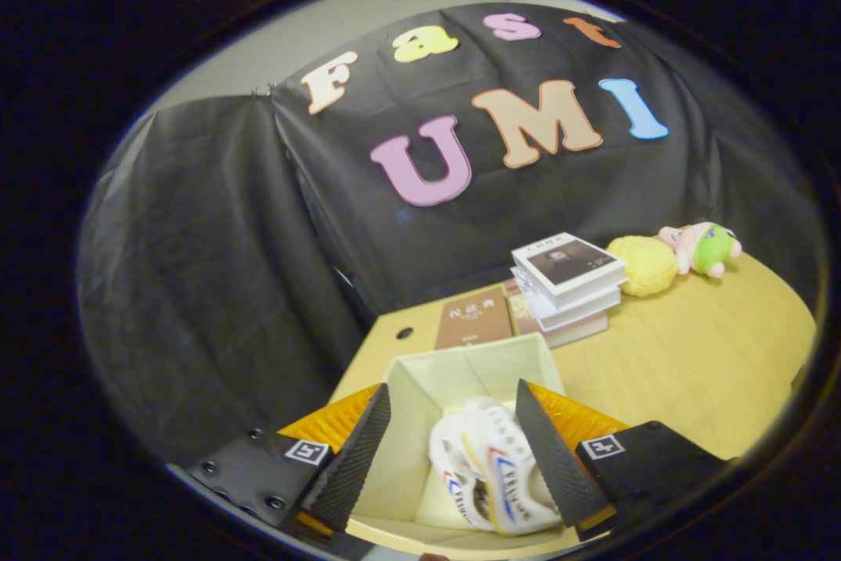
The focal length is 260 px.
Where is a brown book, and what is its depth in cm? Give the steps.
Position in the image: (476, 322)
Opposite edges: (439, 325), (508, 311)
Size in the image = √((508 − 439)² + (325 − 311)²) = 70 px
Actual size ≈ 15.5 cm
Depth = focal length × actual size ÷ size in the image = 260 × 15.5 ÷ 70 = 57.6 cm
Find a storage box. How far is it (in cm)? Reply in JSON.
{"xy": [479, 365], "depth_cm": 30.3}
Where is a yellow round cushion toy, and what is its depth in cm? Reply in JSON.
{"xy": [649, 255], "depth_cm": 40.1}
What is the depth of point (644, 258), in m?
0.407
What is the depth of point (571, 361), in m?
0.376
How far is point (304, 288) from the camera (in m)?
0.785
